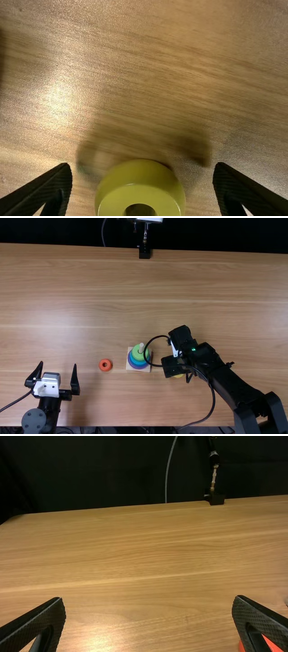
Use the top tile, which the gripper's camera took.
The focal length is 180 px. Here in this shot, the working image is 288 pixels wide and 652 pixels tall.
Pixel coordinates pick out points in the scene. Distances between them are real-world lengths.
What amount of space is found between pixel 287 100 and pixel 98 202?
10.8 cm

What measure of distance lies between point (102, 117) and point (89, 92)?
1.5 centimetres

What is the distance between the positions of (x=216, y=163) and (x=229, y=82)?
43 millimetres

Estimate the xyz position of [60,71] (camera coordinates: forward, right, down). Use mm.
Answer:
(87, -41, -19)

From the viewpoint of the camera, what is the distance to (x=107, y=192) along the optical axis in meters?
0.080

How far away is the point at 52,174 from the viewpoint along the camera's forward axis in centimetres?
7.8

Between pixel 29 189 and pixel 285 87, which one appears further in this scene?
pixel 285 87

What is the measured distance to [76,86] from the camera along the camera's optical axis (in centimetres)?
8.9

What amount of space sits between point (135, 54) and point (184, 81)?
0.090 feet

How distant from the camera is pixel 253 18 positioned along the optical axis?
0.255 feet

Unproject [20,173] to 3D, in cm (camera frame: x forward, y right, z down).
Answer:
(10.6, -7.4, 4.0)

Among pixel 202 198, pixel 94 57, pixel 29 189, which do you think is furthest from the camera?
pixel 202 198

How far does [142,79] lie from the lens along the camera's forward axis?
8.7cm

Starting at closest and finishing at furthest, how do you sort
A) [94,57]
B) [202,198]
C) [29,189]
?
[29,189] < [94,57] < [202,198]

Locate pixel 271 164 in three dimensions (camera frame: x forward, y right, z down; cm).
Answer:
(9.9, 7.5, 3.2)

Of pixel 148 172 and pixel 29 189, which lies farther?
pixel 148 172

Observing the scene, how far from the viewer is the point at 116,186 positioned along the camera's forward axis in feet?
0.259

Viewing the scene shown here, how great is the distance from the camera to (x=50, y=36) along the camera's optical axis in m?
0.082

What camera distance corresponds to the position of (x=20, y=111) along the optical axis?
9.4 cm

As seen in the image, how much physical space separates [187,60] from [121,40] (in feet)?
0.108

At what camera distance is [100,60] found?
85 mm

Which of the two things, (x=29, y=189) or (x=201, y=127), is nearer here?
(x=29, y=189)
